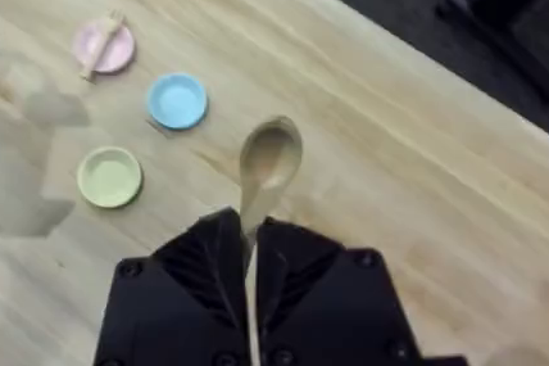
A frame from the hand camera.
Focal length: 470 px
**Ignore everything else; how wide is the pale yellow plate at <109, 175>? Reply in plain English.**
Around 0.077m across.

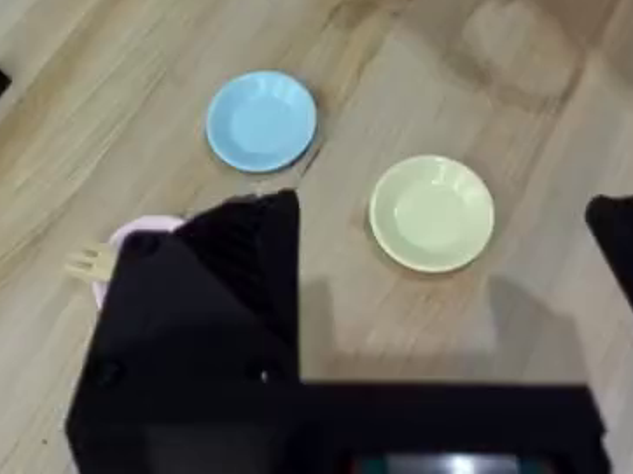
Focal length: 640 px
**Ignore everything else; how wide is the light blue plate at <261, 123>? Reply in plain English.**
Around 0.078m across.

